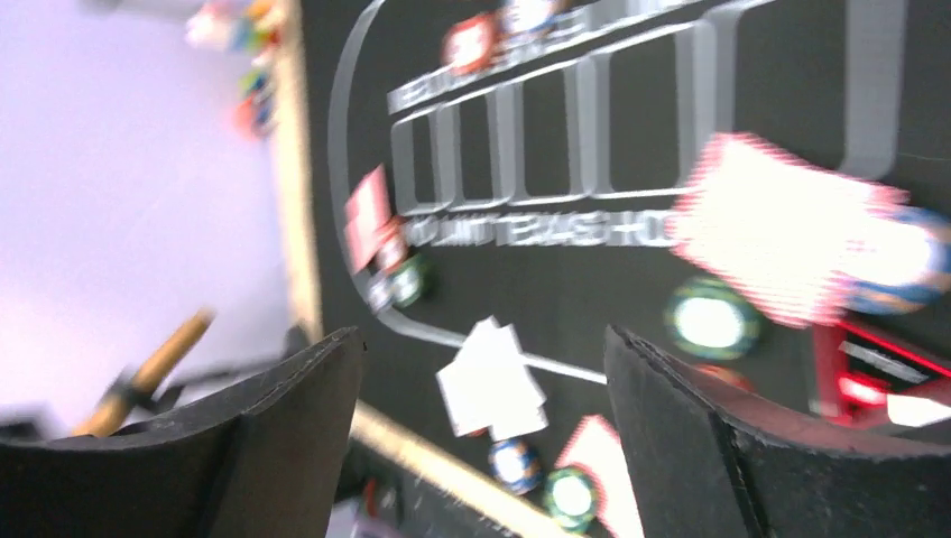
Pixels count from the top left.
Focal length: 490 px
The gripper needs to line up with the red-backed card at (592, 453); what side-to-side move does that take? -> Seen from the wrist camera, the red-backed card at (592, 453) is offset from the fingertips by 81 mm right.
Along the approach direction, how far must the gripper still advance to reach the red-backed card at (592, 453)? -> The remaining forward travel before the fingers are even with the red-backed card at (592, 453) is 66 mm.
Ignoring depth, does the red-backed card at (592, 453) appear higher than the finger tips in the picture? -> No.
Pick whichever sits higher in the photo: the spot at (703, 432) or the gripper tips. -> In the photo, the gripper tips appear higher than the spot at (703, 432).
